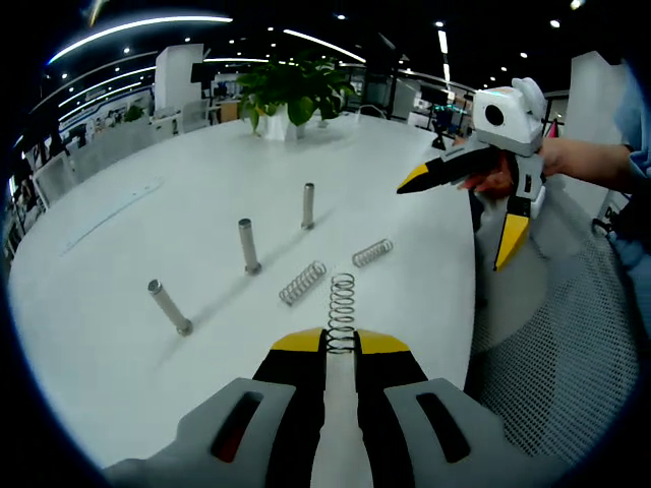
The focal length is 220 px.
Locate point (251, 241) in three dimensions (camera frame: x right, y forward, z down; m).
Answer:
(-0.073, 0.182, 0.003)

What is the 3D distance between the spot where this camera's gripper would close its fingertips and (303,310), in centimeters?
7.1

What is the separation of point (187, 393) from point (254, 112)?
0.697m

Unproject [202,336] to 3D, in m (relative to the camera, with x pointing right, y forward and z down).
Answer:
(-0.110, 0.143, 0.082)

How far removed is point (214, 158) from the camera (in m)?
0.475

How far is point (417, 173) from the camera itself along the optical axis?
0.236 metres

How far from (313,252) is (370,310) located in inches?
3.61

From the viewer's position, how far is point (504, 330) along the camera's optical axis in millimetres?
162

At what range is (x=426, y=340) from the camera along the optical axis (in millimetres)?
163

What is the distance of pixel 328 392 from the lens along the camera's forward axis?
12.4 cm

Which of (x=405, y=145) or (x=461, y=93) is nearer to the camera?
(x=405, y=145)

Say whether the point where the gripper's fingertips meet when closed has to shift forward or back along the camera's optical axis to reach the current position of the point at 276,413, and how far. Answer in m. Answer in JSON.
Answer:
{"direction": "back", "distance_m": 0.069}

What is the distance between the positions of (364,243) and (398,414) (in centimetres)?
22.1

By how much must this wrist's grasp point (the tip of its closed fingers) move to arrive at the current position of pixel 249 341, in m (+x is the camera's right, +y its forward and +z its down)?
(-0.071, 0.033, 0.024)

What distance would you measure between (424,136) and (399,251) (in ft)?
3.822

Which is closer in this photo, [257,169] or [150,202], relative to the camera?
[150,202]

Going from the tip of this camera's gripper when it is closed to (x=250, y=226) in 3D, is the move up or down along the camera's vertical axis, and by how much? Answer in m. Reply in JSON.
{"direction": "up", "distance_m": 0.069}

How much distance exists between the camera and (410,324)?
0.577 feet

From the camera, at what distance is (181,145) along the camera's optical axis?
0.605 meters

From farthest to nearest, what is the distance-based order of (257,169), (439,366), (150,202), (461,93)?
(461,93) → (257,169) → (150,202) → (439,366)

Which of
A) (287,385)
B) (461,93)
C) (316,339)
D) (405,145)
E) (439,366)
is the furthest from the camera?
(461,93)

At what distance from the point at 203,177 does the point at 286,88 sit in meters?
0.324

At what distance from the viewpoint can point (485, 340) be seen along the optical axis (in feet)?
0.562

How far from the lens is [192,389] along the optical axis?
0.341 feet

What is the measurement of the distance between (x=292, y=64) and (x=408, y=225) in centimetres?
53.0

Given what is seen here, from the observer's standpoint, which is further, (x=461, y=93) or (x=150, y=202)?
(x=461, y=93)

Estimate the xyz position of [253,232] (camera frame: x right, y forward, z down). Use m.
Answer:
(-0.100, 0.256, -0.008)
